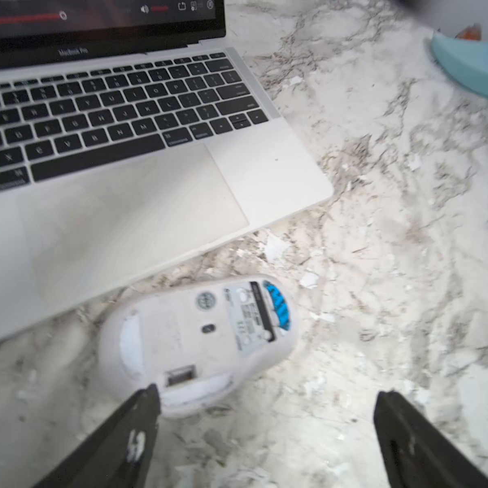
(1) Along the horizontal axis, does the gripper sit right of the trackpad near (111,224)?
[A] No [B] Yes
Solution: B
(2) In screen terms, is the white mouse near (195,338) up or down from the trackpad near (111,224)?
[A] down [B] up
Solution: A
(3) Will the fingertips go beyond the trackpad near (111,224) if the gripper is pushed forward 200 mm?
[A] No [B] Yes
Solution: B
